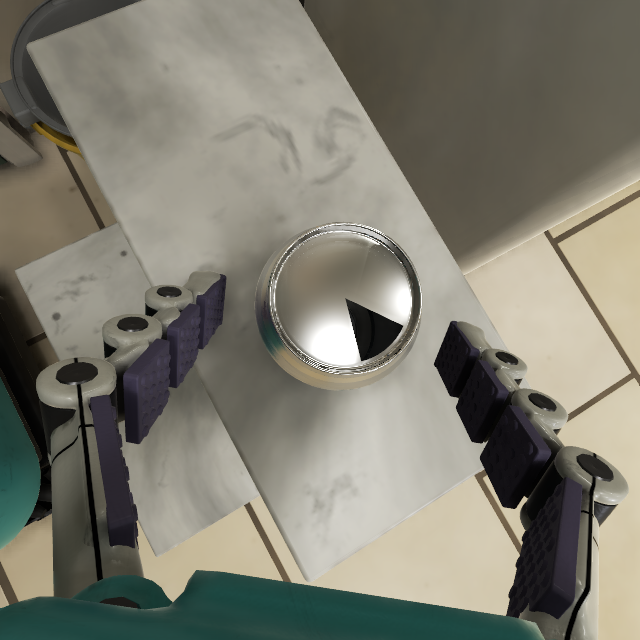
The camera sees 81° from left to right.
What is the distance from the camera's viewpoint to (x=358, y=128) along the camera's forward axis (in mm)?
267

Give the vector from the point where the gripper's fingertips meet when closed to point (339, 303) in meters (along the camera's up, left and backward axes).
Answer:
(0.011, -0.001, 0.016)

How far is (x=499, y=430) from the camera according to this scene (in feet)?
0.357

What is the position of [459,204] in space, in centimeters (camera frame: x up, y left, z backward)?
(15.1, -18.2, -49.0)

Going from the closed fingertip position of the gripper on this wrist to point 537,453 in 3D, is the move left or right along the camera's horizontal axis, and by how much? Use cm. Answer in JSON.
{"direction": "right", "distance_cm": 4.8}

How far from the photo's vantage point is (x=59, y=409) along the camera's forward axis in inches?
3.06

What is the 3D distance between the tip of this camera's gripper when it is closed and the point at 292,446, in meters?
0.114

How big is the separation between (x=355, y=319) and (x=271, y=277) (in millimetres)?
126

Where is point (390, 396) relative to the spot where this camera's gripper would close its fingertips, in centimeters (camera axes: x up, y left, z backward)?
(-4.5, -4.0, -9.4)

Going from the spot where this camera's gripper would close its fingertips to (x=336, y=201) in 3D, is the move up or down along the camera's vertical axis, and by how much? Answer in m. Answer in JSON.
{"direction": "up", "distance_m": 0.087}

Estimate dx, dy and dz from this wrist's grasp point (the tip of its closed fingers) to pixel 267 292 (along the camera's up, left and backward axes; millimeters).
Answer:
(15, 25, 16)

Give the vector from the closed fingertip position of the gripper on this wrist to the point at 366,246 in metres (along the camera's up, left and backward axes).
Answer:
(0.032, -0.011, 0.013)

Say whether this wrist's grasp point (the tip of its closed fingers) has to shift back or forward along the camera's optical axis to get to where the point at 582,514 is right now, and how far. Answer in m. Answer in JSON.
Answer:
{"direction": "back", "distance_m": 0.073}

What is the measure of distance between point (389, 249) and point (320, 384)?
0.056m

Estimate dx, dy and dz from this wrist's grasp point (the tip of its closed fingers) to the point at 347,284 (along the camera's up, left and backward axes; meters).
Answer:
(0.018, -0.004, 0.015)

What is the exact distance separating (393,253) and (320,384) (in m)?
0.055

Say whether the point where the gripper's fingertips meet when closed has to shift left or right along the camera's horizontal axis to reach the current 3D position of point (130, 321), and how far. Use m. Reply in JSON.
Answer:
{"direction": "left", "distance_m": 0.059}

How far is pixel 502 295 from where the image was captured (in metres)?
0.793

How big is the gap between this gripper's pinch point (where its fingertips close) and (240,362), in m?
0.107

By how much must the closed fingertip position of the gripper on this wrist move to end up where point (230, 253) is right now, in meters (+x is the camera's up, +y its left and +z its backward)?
(0.049, 0.065, -0.097)
